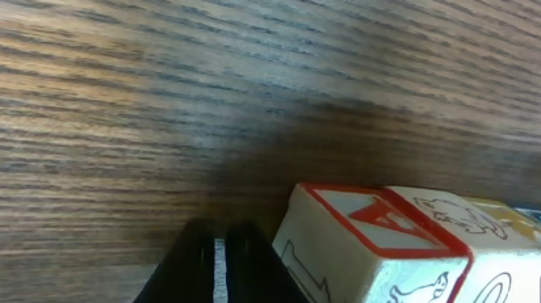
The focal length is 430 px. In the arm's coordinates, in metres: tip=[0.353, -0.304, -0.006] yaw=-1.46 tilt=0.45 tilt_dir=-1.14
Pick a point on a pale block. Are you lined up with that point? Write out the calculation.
Pale block: pixel (374, 268)
Spot straight below the gripper: (210, 222)
Gap right in the image ≈ 0.020 m
Gap up in the image ≈ 0.006 m, after correcting for the viewing angle (in raw pixels, the point is below the landing spot)
Image right, in the arm's axes = (cos(yaw), sin(yaw)) = (cos(-1.46), sin(-1.46)) = (0.111, -0.994)
Image up, in the arm's axes = (-sin(yaw), cos(yaw)) = (0.994, 0.111)
Move = gap right * image right + gap up * image up = 0.020 * (0.111, -0.994) + 0.006 * (0.994, 0.111) = (0.008, -0.019) m
New position = tip + move = (0.353, -0.304) + (0.008, -0.019) = (0.361, -0.323) m
Length of the move = sqrt(0.008^2 + (-0.019)^2) = 0.021 m
Lined up (within 0.02 m)? 0.021 >= 0.02, so no
